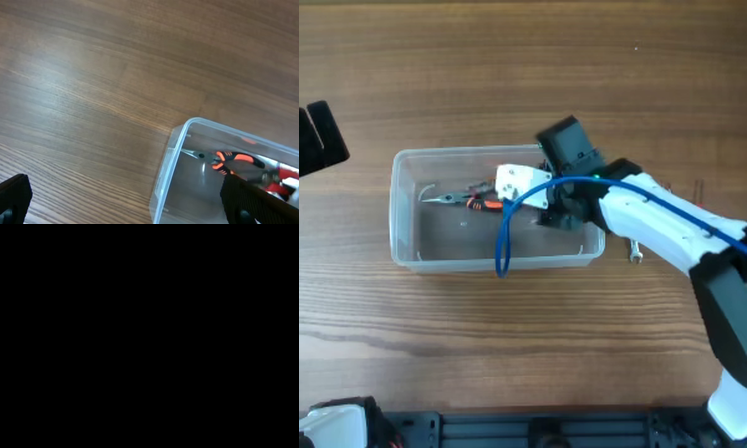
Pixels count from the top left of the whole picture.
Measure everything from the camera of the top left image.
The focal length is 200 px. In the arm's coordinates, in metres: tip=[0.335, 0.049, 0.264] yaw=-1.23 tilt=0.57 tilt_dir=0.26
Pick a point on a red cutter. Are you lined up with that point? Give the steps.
Red cutter: at (293, 174)
Where the gripper would land: (119, 147)
Gap right in the picture ~ 0.333 m
Gap up in the picture ~ -0.050 m
Picture right, in the arm's axes = (cos(yaw), sin(yaw)) = (cos(-1.23), sin(-1.23)) = (0.334, -0.942)
Picture up, in the arm's axes = (-sin(yaw), cos(yaw)) = (0.942, 0.334)
Move = gap right * picture right + gap up * picture up = 0.333 * (0.334, -0.942) + (-0.050) * (0.942, 0.334) = (0.064, -0.330) m
Target = tip + move = (0.335, 0.049) + (0.064, -0.330) = (0.399, -0.281) m
Distance to move = sqrt(0.064**2 + (-0.330)**2) = 0.336 m
Lined up (within 0.02 m)? 0.336 >= 0.02, so no
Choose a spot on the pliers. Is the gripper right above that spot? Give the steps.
Pliers: at (245, 157)
Where the gripper would land: (119, 147)
Gap right in the picture ~ 0.239 m
Gap up in the picture ~ -0.018 m
Picture right, in the arm's axes = (cos(yaw), sin(yaw)) = (cos(-1.23), sin(-1.23)) = (0.334, -0.942)
Picture up, in the arm's axes = (-sin(yaw), cos(yaw)) = (0.942, 0.334)
Move = gap right * picture right + gap up * picture up = 0.239 * (0.334, -0.942) + (-0.018) * (0.942, 0.334) = (0.063, -0.231) m
Target = tip + move = (0.335, 0.049) + (0.063, -0.231) = (0.398, -0.182) m
Distance to move = sqrt(0.063**2 + (-0.231)**2) = 0.239 m
Lined up (within 0.02 m)? 0.239 >= 0.02, so no
